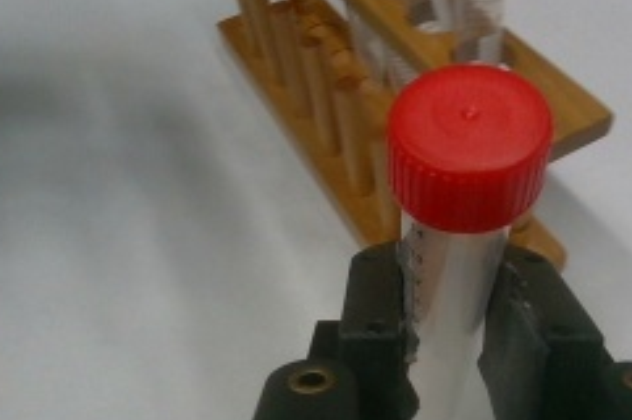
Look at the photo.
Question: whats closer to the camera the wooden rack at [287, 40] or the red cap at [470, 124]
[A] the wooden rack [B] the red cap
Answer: [B] the red cap

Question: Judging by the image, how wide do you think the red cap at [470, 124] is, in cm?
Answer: 1.5 centimeters

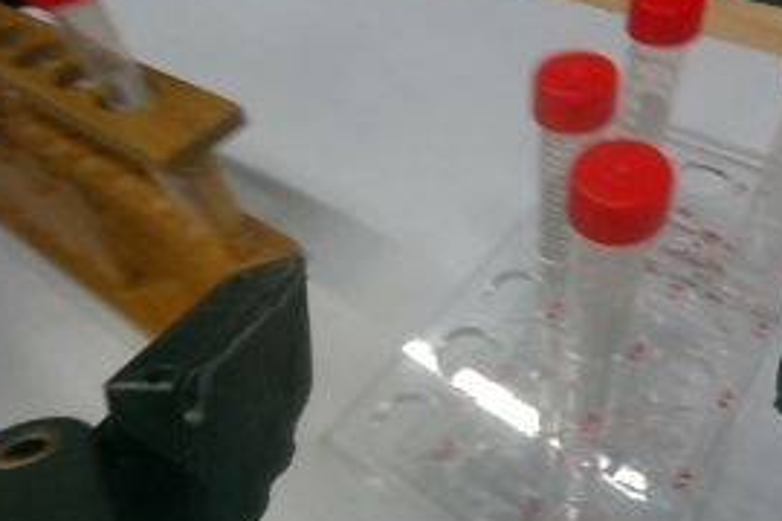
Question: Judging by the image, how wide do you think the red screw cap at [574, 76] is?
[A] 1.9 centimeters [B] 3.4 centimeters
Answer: [A] 1.9 centimeters

